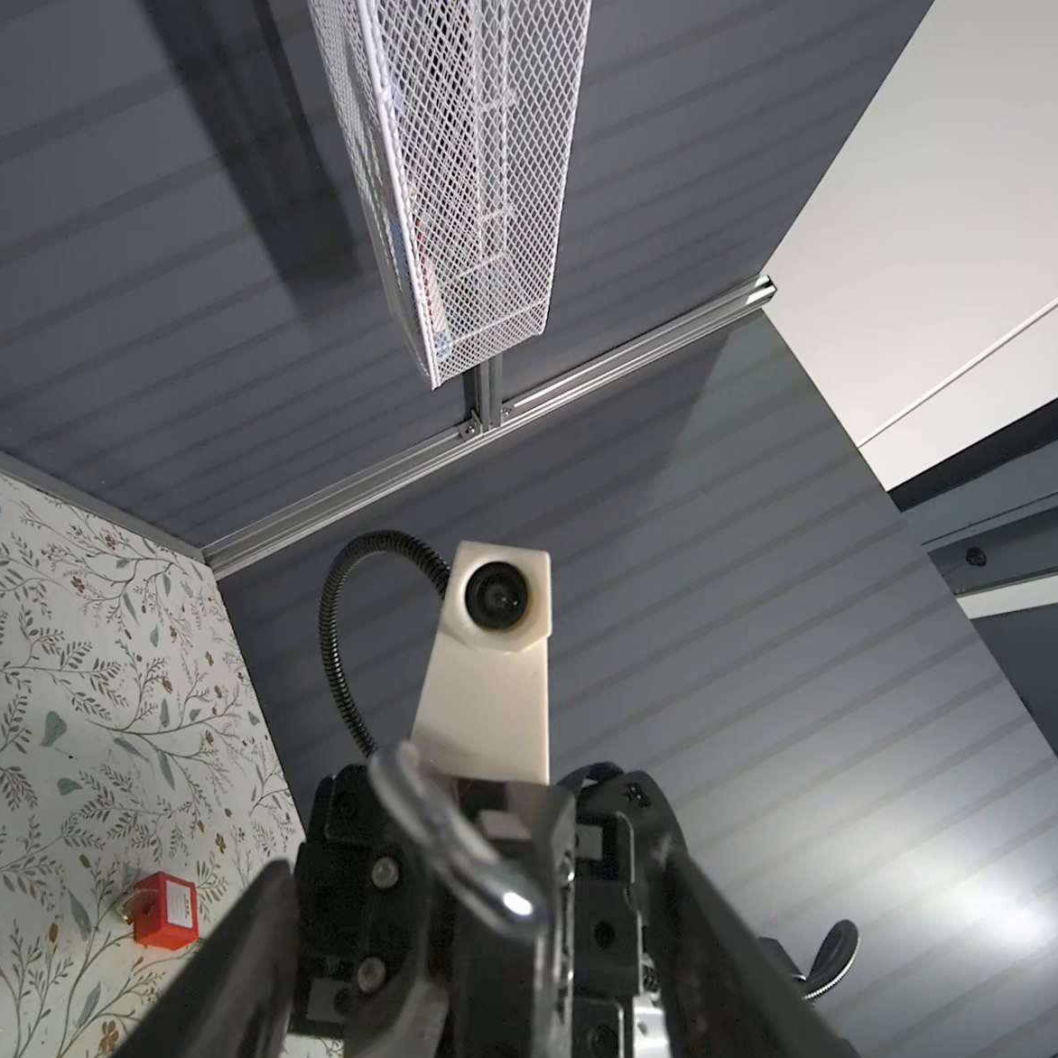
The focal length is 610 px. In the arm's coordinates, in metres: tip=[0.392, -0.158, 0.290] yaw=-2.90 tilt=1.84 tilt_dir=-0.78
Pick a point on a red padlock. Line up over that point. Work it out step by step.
Red padlock: pixel (163, 896)
Where the gripper would land: left of the picture
Gap right in the picture ≈ 0.014 m
Gap up in the picture ≈ 0.361 m
Picture right, in the arm's axes = (cos(yaw), sin(yaw)) = (cos(-2.90), sin(-2.90)) = (-0.971, -0.239)
Picture up, in the arm's axes = (-sin(yaw), cos(yaw)) = (0.239, -0.971)
Move = gap right * picture right + gap up * picture up = 0.014 * (-0.971, -0.239) + 0.361 * (0.239, -0.971) = (0.073, -0.354) m
Target = tip + move = (0.392, -0.158) + (0.073, -0.354) = (0.465, -0.512) m
Length of the move = sqrt(0.073^2 + (-0.354)^2) = 0.361 m
Lined up before moving (within 0.02 m)? 0.361 >= 0.02, so no
